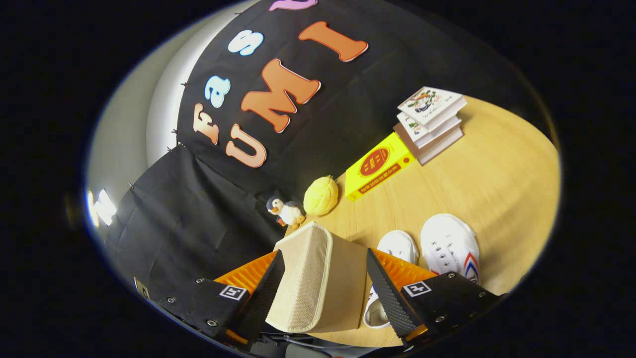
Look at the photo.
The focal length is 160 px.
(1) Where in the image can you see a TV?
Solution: No TV visible
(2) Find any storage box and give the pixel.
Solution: (x=318, y=278)
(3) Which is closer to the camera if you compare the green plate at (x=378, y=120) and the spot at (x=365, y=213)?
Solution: Not in this picture
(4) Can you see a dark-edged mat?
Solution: No
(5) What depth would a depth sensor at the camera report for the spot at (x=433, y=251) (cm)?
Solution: 18.5
